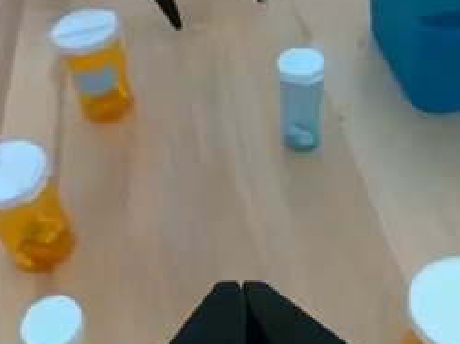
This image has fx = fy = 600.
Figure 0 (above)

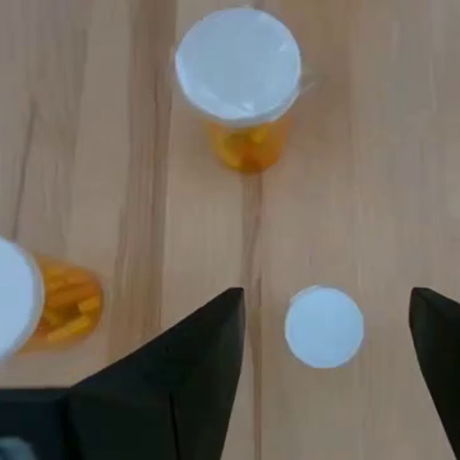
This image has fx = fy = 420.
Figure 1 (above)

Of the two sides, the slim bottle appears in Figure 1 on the right.
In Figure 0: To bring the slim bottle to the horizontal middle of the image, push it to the right.
